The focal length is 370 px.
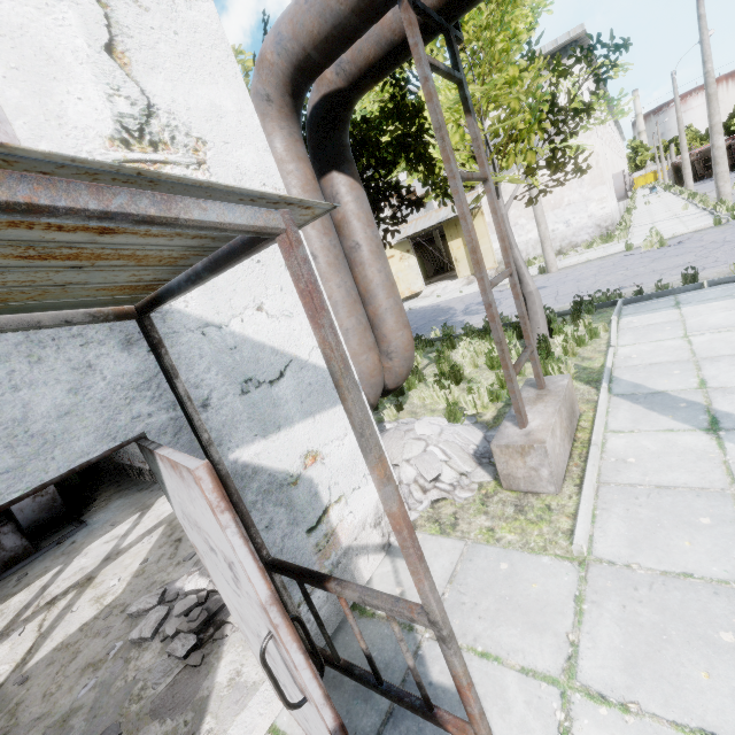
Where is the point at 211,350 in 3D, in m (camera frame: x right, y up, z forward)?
(-1.13, 0.12, 2.68)

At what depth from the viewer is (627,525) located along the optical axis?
314 centimetres

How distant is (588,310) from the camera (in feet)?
29.3

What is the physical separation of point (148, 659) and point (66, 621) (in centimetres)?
197

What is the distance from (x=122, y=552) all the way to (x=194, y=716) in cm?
384

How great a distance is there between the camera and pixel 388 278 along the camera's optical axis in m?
5.33

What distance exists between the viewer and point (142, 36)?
2.60 meters

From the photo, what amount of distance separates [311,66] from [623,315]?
7871 millimetres

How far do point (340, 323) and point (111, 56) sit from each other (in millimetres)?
2981

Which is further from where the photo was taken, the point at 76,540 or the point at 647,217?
the point at 647,217

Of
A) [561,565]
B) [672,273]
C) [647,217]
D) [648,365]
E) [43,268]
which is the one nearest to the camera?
[43,268]

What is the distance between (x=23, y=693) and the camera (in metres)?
3.65

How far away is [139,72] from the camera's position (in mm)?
2541

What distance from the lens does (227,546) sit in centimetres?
151

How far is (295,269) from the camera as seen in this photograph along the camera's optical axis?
53.8 inches

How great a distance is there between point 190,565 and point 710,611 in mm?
5157

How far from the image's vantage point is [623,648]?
2.33 metres

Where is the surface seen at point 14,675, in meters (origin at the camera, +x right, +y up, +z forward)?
(-3.78, -3.30, 3.94)

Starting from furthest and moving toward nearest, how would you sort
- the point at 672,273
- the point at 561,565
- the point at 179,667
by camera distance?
the point at 672,273, the point at 179,667, the point at 561,565

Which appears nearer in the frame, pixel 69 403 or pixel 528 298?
pixel 69 403

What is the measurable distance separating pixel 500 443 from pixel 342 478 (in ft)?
5.62

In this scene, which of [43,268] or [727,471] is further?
[727,471]

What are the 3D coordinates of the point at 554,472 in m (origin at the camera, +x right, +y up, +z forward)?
(1.87, -1.06, 3.69)
